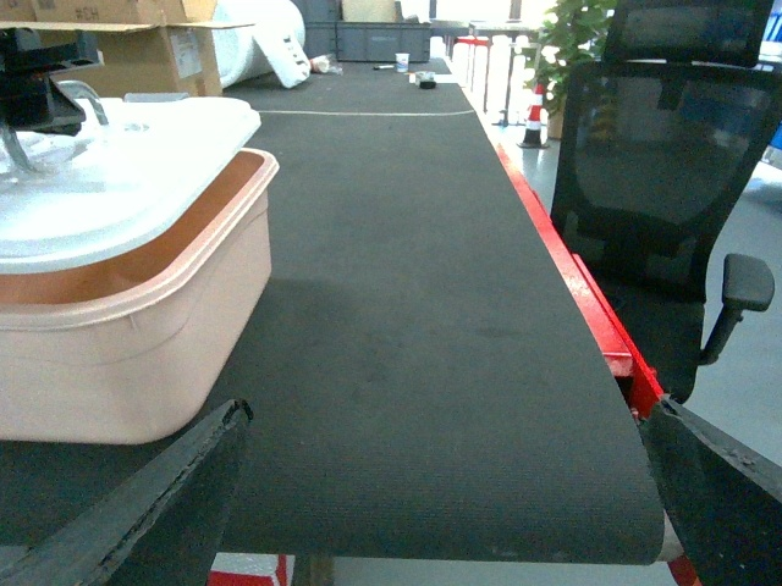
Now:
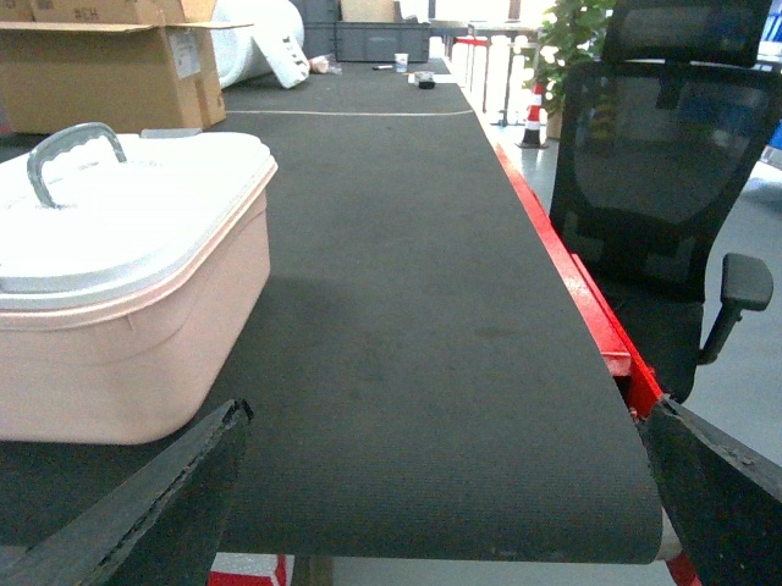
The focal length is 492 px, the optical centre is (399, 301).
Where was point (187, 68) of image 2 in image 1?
[188, 68]
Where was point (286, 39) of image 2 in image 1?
[287, 39]
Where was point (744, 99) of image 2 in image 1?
[745, 100]
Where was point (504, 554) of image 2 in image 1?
[505, 555]
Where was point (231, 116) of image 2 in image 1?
hidden
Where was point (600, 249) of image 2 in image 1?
[601, 249]
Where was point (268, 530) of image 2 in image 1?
[269, 530]
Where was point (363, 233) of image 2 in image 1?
[364, 233]
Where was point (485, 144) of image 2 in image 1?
[486, 144]
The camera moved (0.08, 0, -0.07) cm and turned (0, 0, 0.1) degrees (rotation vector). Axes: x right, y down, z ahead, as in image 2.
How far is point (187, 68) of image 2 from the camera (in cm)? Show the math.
Match in image 1: (188, 68)
Lens distortion: small
Without the rotation = (188, 68) rotated by (0, 0, -0.1) degrees = (188, 68)
Disparity in x = 188 - 187 = 1 px, too small to triangulate
Depth by eye ≈ 118.7 cm
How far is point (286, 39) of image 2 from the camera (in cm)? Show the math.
Match in image 1: (287, 39)
Lens distortion: small
Without the rotation = (287, 39) rotated by (0, 0, -0.1) degrees = (287, 39)
Disparity in x = 287 - 286 = 1 px, too small to triangulate
Depth by eye ≈ 194.9 cm
